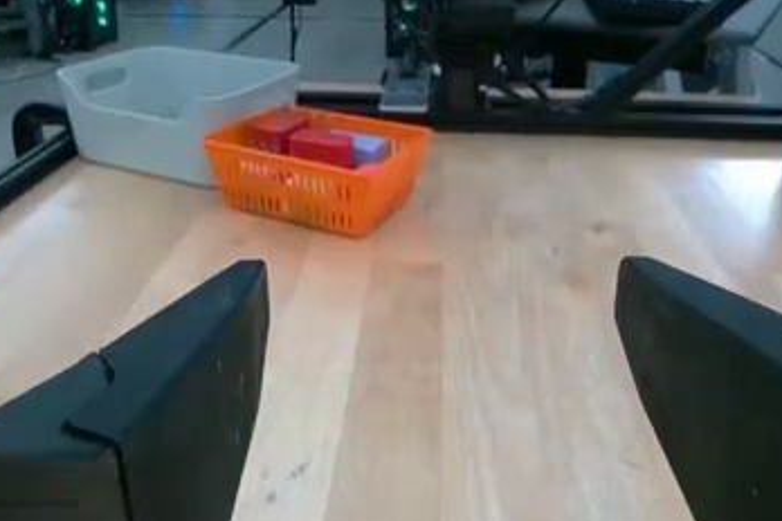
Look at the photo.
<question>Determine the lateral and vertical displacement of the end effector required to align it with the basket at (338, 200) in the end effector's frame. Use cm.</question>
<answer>Left by 3.6 cm, down by 15.2 cm.</answer>
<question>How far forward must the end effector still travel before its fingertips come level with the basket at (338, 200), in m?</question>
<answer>Around 0.380 m.</answer>
